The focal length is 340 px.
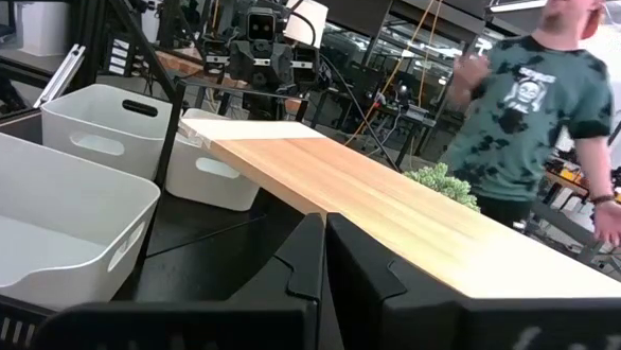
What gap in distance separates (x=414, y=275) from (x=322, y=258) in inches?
0.79

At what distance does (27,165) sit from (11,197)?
0.04 m

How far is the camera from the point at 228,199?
514 millimetres

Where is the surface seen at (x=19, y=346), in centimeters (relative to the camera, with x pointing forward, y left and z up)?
(19.5, 16.9, -10.0)

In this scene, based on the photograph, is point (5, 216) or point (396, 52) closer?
point (5, 216)

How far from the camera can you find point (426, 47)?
167.22 inches

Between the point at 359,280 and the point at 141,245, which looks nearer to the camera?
the point at 359,280

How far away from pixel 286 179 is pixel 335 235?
174 millimetres

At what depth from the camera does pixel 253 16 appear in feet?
1.76

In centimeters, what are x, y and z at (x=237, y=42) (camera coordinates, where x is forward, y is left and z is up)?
(52.4, 11.1, 20.1)

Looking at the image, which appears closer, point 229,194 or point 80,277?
point 80,277

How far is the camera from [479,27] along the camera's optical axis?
442.8cm

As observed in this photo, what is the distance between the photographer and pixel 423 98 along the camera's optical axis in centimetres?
429.0

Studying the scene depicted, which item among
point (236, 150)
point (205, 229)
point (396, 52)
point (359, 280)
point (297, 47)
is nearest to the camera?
point (359, 280)

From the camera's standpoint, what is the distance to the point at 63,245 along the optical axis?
12.63 inches

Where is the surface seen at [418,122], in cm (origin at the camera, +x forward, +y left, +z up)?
(434.0, -132.7, 64.8)

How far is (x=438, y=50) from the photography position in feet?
14.06

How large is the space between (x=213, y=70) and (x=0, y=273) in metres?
0.40

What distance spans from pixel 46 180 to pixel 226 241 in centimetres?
20.5

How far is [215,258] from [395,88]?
412.4cm

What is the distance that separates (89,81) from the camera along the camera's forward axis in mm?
697

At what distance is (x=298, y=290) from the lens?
0.06 metres

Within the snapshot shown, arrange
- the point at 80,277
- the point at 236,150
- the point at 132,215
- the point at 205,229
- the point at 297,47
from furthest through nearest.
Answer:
the point at 297,47 → the point at 205,229 → the point at 132,215 → the point at 236,150 → the point at 80,277
